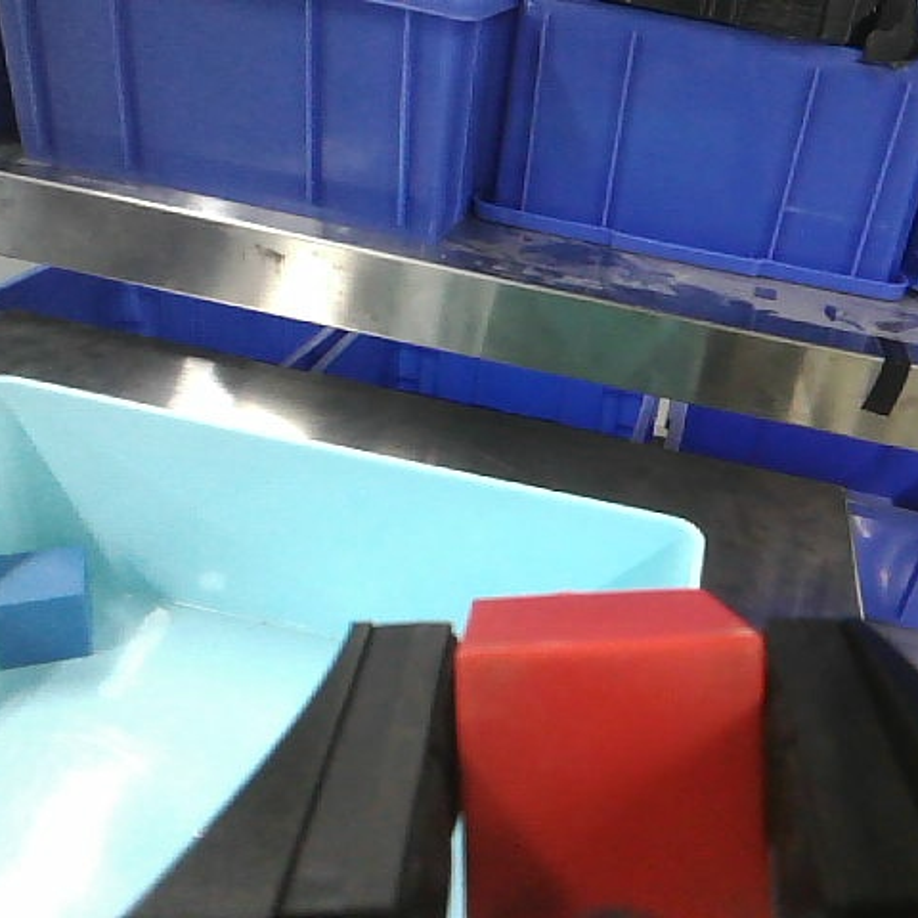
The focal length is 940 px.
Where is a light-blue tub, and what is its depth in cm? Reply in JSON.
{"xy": [240, 546], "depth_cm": 43.4}
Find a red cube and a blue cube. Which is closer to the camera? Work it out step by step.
Red cube: pixel (612, 746), depth ≈ 9.9 cm
Blue cube: pixel (39, 588), depth ≈ 39.8 cm
Depths: 9.9 < 39.8
Answer: red cube
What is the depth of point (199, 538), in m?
0.43
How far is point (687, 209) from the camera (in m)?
0.74
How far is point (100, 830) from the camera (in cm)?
34.8
